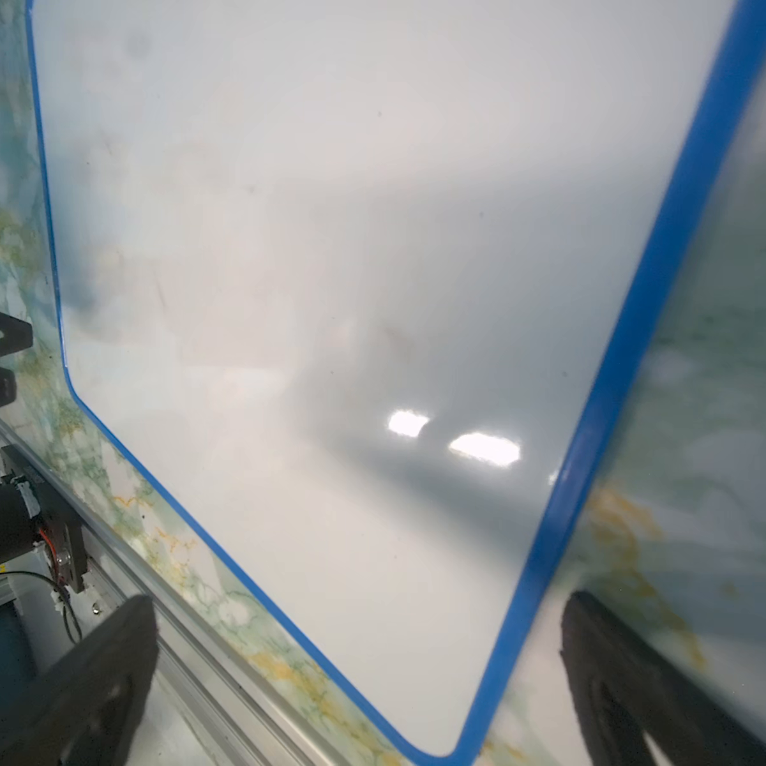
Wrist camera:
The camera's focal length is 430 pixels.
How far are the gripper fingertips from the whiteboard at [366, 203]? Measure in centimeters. 9 centimeters
